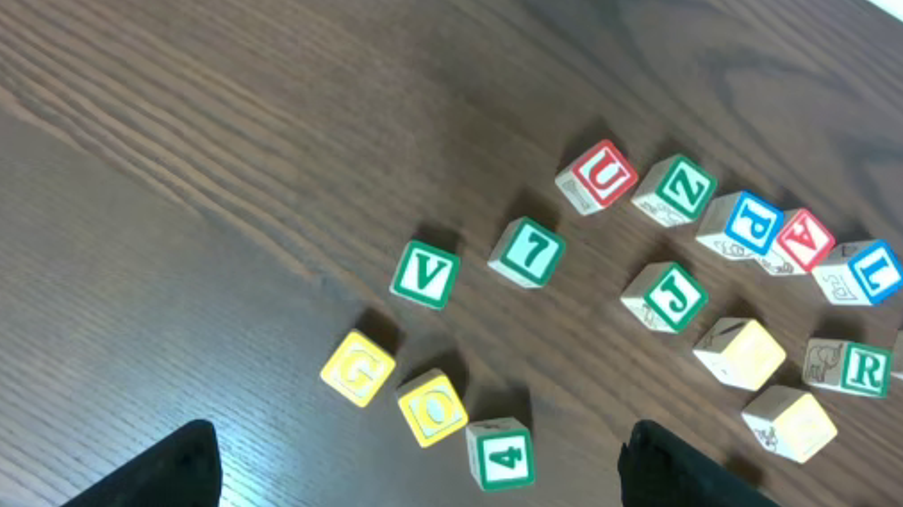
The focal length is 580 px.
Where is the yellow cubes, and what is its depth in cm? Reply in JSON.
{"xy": [430, 406], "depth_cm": 31.1}
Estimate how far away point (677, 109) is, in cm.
37.1
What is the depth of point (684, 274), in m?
0.332
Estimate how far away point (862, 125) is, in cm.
38.3
